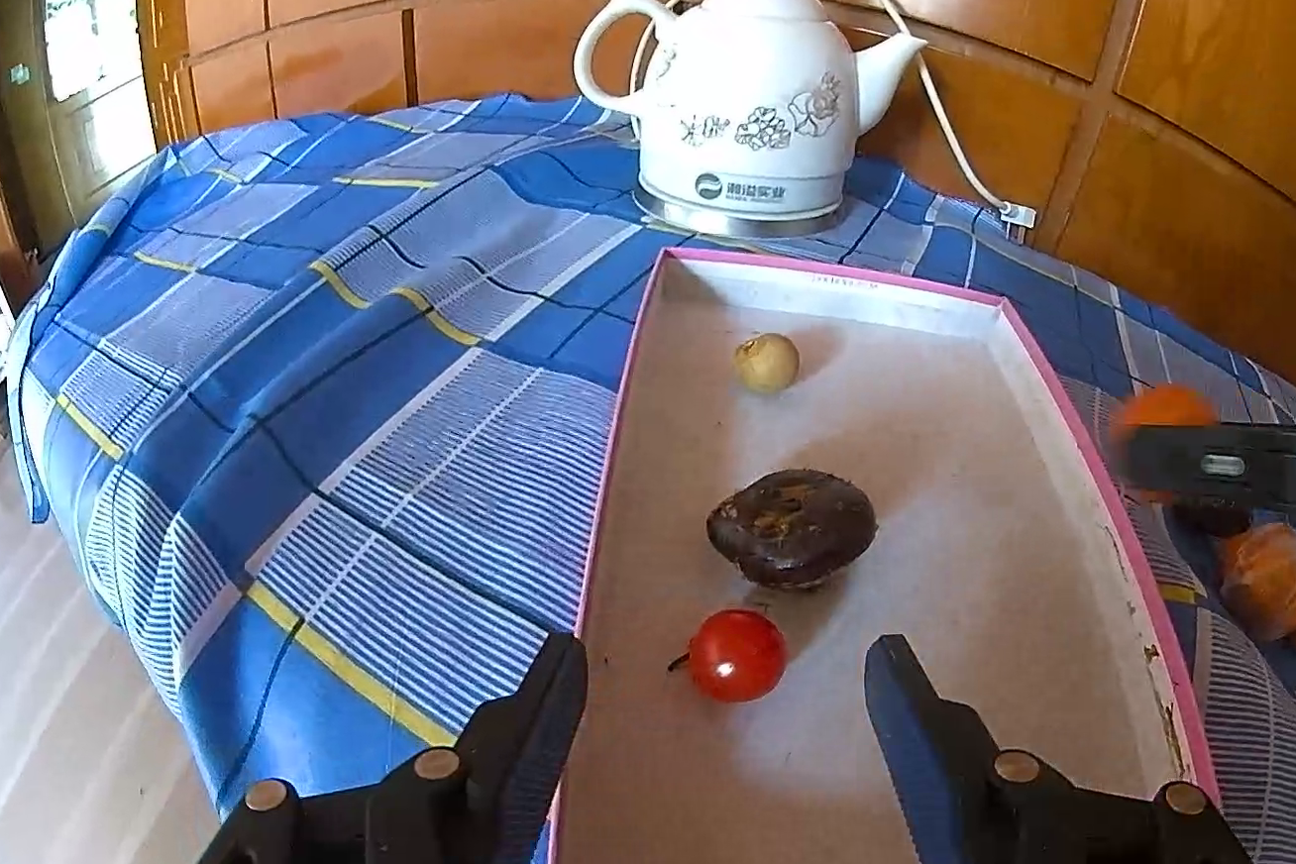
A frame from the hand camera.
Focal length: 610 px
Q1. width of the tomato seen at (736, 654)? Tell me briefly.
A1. Probably around 1.0 in.

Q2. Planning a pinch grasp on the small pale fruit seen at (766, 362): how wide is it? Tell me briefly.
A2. Roughly 1.1 in.

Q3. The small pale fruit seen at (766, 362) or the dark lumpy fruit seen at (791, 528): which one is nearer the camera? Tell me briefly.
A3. The dark lumpy fruit.

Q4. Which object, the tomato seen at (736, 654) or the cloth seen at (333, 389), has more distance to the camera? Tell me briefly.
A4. The cloth, I'd say.

